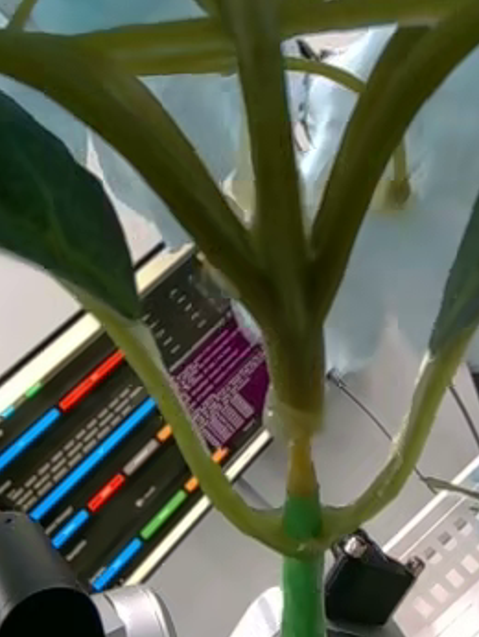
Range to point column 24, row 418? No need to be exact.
194 cm
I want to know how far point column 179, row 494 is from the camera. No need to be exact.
196 cm
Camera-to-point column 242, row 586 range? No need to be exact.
247 cm
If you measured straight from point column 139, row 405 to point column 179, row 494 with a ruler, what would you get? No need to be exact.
27 cm
